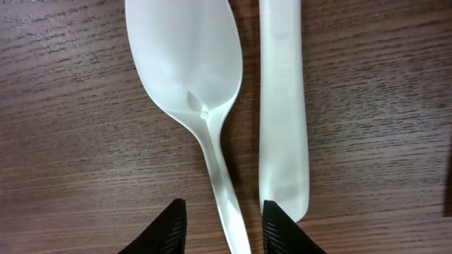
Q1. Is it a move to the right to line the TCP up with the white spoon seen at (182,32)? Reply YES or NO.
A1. NO

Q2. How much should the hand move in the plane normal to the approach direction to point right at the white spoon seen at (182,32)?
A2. left: 1.3 centimetres; up: 6.8 centimetres

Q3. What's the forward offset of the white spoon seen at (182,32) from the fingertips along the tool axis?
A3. around 0.9 centimetres

